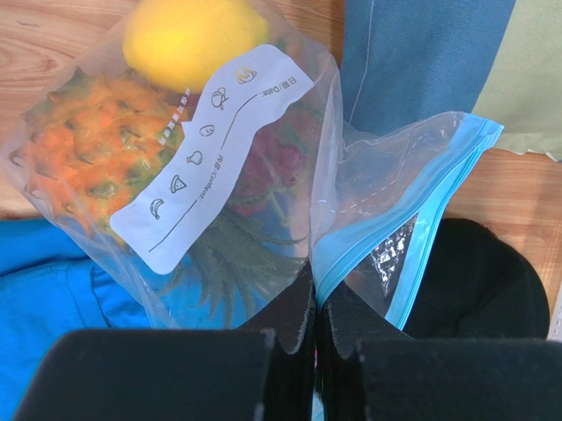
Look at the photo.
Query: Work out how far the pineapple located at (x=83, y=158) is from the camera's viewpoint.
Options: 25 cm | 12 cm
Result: 25 cm
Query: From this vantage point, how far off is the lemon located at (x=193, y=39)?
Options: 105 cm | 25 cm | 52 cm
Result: 25 cm
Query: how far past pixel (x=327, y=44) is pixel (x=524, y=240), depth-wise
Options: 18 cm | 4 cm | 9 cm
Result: 9 cm
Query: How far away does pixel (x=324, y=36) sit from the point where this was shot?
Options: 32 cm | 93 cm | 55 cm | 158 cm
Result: 32 cm
